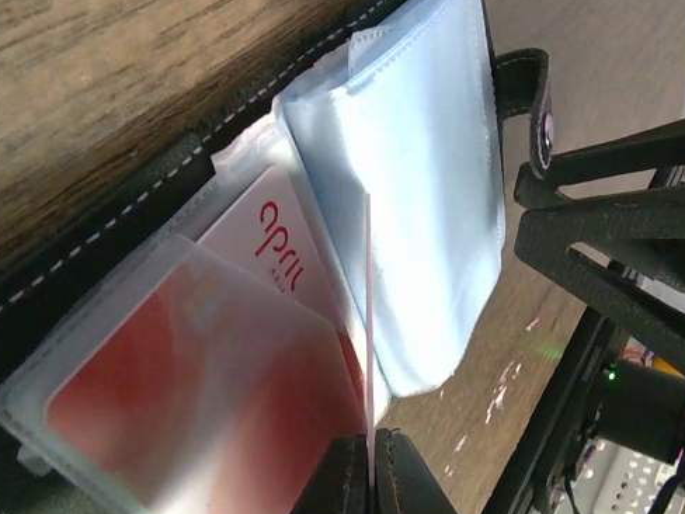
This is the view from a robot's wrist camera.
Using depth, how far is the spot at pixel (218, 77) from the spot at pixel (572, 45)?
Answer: 0.183 meters
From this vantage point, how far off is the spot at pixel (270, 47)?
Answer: 0.101 meters
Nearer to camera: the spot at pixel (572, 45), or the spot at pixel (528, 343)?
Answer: the spot at pixel (572, 45)
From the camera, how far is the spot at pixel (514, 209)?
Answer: 0.216 meters
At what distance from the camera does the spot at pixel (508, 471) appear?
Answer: 0.344 meters
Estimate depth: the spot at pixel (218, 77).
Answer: 0.094 meters
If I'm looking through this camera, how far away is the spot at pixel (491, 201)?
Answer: 0.163 meters
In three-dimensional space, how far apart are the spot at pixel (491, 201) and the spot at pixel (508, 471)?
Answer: 0.246 meters
